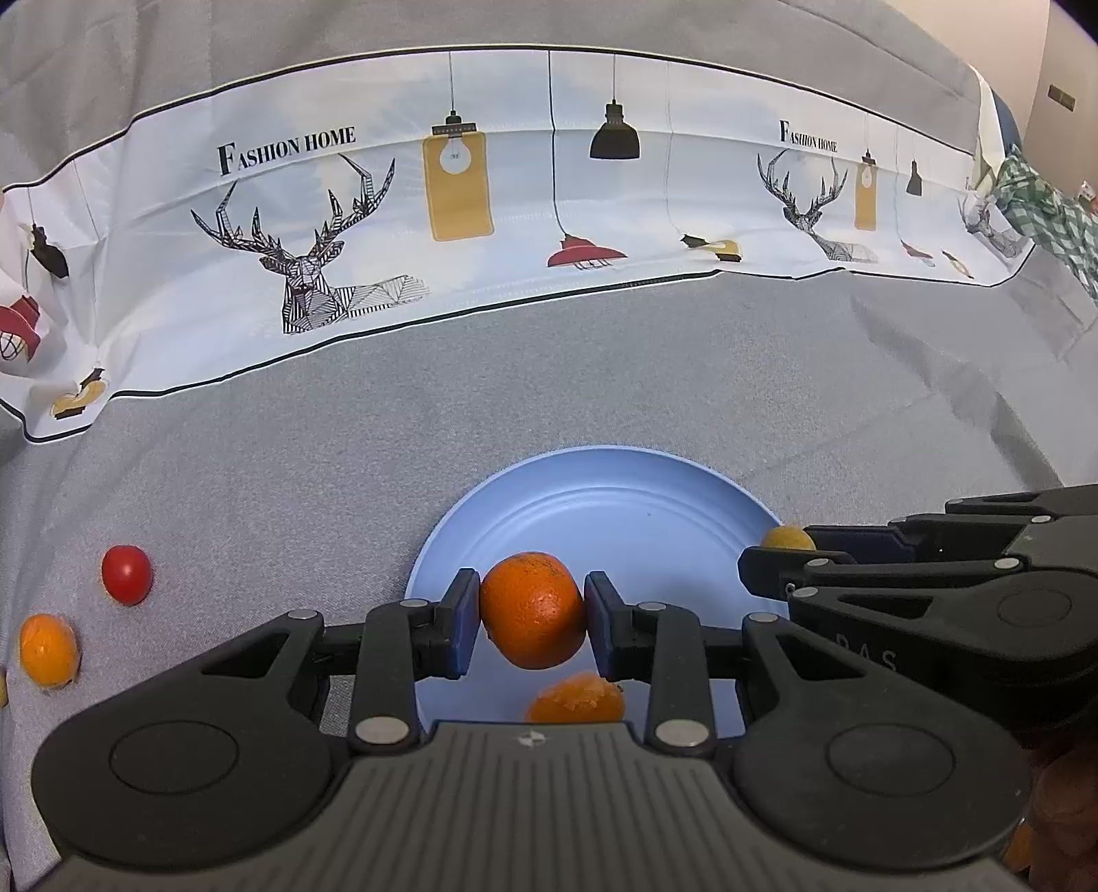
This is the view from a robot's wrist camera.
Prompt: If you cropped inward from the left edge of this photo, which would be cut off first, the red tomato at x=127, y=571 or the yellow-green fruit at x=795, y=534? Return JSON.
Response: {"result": "the red tomato"}

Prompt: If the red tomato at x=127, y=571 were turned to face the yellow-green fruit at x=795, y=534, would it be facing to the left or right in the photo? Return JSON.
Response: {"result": "right"}

